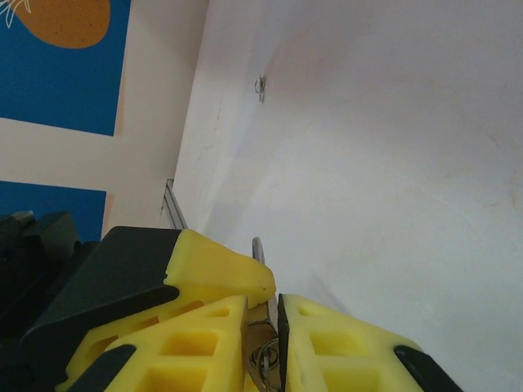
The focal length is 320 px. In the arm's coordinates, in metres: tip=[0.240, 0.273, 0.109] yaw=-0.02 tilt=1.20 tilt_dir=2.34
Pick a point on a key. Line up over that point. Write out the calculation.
Key: pixel (263, 357)
Where the gripper would land: (461, 300)
Offset right in the image: about -0.011 m
Offset up in the image: about -0.015 m
Image right, in the arm's axes = (cos(yaw), sin(yaw)) = (cos(-0.02), sin(-0.02)) = (1.000, -0.020)
Image up, in the arm's axes = (-sin(yaw), cos(yaw)) = (0.020, 1.000)
Move = offset right * image right + offset up * image up = -0.011 * (1.000, -0.020) + (-0.015) * (0.020, 1.000) = (-0.011, -0.015) m
Goal = tip + move = (0.240, 0.273) + (-0.011, -0.015) = (0.229, 0.258) m
Length of the move = sqrt((-0.011)^2 + (-0.015)^2) = 0.019 m
Already lined up (within 0.02 m)? 0.019 < 0.02, so yes
